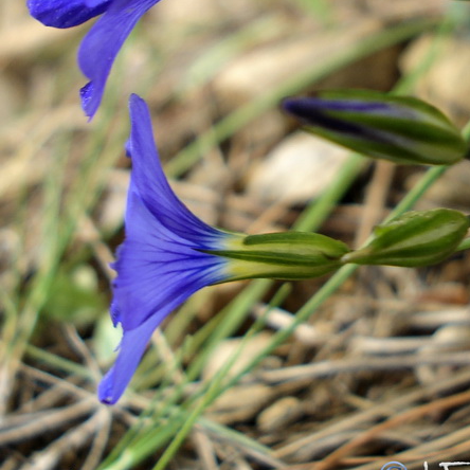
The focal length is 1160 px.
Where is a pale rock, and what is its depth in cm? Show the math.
Position in the image: (296, 169)
Edge pixels: (248, 191), (345, 149)
Size in pixels = sqrt((345 - 248)**2 + (191 - 149)**2) = 106 px
True size ~ 1.8 cm
Depth = focal length * true size / size in pixels = 1160 * 1.8 / 106 = 19.7 cm
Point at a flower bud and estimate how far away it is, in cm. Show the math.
Position in the image: (380, 126)
Edge pixels: (283, 103), (467, 145)
Size in pixels = sqrt((467 - 283)**2 + (145 - 103)**2) = 189 px
True size ~ 1.8 cm
Depth = focal length * true size / size in pixels = 1160 * 1.8 / 189 = 11.0 cm
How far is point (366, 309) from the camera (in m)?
0.169
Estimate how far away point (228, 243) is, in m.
0.119
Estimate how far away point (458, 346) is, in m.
0.154
